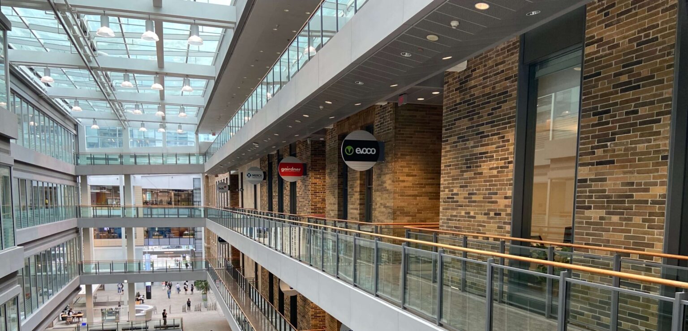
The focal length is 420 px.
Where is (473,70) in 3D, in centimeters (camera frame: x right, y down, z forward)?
(228, -167, 746)

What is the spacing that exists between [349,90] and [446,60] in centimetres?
228

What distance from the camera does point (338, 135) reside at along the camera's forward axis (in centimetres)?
1411

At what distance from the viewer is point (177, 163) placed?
1235 inches

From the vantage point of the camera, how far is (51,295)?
1945cm

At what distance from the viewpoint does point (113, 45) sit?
59.4 feet

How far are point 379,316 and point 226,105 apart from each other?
19573mm

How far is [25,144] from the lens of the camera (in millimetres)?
17609

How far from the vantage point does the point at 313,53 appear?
8383 millimetres

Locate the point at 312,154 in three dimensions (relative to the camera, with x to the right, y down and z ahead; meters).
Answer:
(-1.21, -0.43, 16.55)

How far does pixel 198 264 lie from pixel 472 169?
80.2 feet

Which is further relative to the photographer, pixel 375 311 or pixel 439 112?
pixel 439 112

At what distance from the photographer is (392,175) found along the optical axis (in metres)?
10.4

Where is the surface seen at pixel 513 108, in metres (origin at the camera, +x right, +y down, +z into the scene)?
(2.63, -0.89, 6.56)

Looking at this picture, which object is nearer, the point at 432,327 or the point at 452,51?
the point at 432,327

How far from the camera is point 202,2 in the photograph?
498 inches

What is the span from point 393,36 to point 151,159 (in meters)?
29.3

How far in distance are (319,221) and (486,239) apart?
541 centimetres

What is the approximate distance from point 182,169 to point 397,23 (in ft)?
96.9

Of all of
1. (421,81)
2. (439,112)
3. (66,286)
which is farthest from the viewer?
(66,286)

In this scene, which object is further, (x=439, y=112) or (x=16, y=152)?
(x=16, y=152)

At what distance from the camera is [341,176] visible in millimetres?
14203

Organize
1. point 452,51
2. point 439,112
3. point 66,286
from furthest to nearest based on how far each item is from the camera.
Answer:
1. point 66,286
2. point 439,112
3. point 452,51
